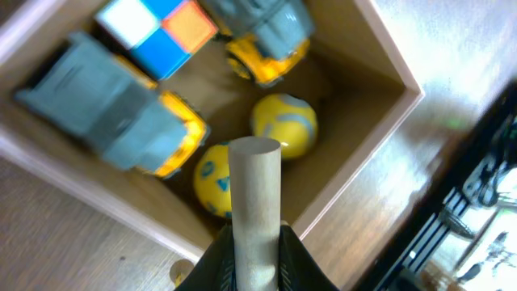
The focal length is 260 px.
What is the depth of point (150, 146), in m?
0.16
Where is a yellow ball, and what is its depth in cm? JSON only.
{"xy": [284, 122], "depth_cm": 20.9}
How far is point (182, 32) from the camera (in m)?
0.17
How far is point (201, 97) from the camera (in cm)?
23.2
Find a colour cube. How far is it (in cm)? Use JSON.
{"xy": [162, 28], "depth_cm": 16.4}
